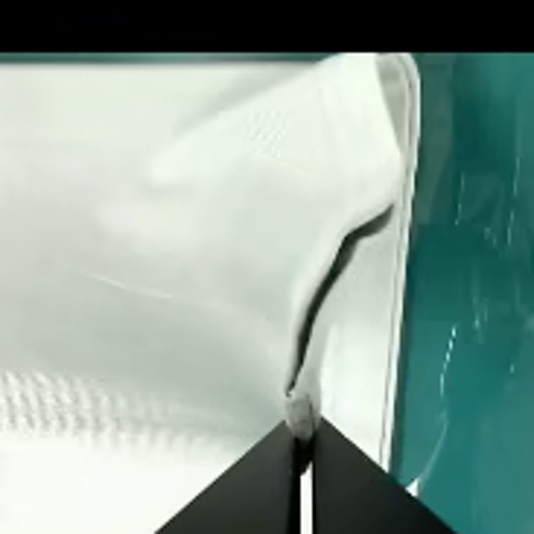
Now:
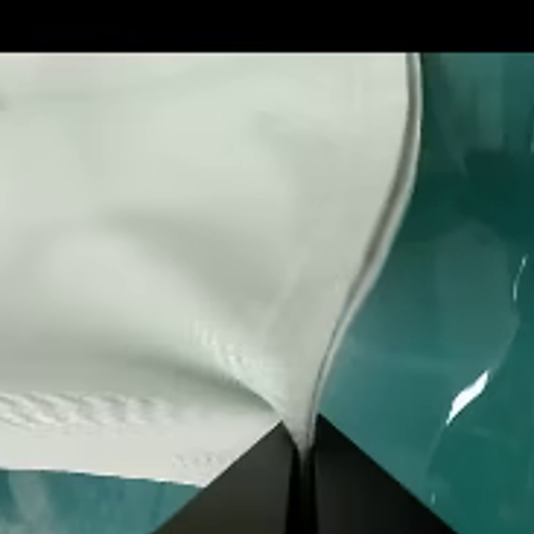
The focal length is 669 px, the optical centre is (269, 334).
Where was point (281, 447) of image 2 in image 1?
on the gripper
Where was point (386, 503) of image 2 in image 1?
on the gripper
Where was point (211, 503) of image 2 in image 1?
on the gripper
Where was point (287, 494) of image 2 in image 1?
on the gripper
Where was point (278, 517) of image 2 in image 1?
on the gripper
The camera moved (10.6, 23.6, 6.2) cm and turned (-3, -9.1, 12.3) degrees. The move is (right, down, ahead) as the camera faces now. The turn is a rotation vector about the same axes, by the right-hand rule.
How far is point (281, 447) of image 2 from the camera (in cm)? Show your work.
Match in image 1: it moves with the camera, so can't triangulate
Estimated depth ≈ 14.4 cm
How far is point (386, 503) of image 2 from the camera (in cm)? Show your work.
Match in image 1: it moves with the camera, so can't triangulate
Estimated depth ≈ 12.0 cm
